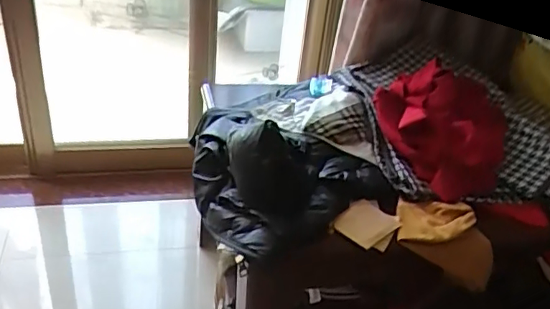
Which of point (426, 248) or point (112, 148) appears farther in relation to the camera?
point (112, 148)

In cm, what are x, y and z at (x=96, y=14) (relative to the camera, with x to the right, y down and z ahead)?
(-42.3, -33.3, 129.4)

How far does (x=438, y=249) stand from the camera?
0.833 m

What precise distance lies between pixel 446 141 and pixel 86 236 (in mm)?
1093

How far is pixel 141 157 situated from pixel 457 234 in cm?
96.5

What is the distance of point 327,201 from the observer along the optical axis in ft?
2.790

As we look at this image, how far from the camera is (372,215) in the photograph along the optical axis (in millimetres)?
860

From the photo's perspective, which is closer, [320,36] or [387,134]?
[387,134]

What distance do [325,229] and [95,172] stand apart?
949 millimetres

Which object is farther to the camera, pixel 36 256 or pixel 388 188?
pixel 36 256

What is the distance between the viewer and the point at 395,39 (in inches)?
42.75

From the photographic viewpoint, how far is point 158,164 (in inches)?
60.62

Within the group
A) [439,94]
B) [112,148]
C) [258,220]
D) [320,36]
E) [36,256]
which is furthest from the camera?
[36,256]

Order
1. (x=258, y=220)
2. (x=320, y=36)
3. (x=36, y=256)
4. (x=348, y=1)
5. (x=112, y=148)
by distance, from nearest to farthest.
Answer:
1. (x=258, y=220)
2. (x=348, y=1)
3. (x=320, y=36)
4. (x=112, y=148)
5. (x=36, y=256)

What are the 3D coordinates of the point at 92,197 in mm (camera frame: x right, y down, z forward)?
(-499, 117, 1497)

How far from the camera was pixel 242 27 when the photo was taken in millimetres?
1832

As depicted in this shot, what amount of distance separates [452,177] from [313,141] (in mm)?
242

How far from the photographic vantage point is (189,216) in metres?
1.588

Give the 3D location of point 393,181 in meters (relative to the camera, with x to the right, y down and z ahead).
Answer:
(0.200, 0.045, 0.917)

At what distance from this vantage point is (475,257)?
849mm

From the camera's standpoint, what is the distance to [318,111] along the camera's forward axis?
0.998m

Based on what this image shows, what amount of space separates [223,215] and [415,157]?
0.336 m

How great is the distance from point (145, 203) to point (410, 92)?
848mm
